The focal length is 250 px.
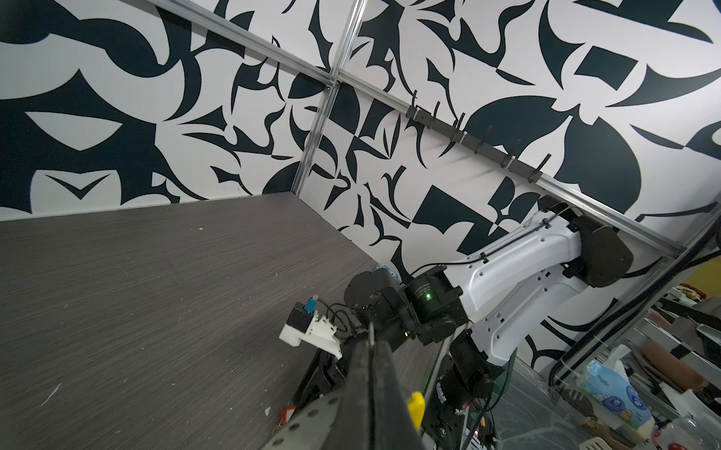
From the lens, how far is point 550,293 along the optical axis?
0.382 meters

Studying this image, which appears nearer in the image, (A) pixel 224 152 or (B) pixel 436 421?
(B) pixel 436 421

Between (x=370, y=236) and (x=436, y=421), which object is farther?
(x=370, y=236)

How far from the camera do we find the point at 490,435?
0.485 meters

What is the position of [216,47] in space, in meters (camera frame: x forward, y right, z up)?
(0.570, -0.348, 0.357)

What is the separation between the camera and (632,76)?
554mm

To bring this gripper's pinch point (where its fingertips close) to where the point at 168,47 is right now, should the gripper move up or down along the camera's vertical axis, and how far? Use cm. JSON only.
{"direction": "up", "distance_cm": 36.6}

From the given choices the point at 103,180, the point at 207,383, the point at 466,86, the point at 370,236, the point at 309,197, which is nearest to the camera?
the point at 207,383

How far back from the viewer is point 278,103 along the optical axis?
0.777 m

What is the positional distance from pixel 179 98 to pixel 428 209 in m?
0.701

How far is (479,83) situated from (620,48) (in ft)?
0.950

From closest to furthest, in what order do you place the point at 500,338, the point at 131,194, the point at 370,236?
the point at 500,338 → the point at 131,194 → the point at 370,236

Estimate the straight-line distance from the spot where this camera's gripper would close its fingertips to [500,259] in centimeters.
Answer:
30.5

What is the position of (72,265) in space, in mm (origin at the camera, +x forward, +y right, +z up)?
(412, -487, -77)

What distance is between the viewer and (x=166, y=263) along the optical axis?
49.1 centimetres

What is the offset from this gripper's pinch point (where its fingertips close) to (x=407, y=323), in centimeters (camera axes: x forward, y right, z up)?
(24.5, 5.1, -8.5)

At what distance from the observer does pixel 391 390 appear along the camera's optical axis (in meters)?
0.069

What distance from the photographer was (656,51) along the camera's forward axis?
532 mm

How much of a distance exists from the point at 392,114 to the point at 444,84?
17.3cm

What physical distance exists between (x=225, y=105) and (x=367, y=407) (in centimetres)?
76.3

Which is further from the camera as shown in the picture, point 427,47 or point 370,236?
point 370,236

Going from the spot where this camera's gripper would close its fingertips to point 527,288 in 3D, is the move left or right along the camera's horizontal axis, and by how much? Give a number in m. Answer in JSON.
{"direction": "right", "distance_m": 0.253}

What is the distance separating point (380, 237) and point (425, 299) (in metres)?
0.555

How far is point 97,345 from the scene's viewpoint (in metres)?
0.342

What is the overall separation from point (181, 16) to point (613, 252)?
0.827 metres

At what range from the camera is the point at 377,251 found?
36.12 inches

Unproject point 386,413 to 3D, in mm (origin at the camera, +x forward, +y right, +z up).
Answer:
(62, 4, -46)
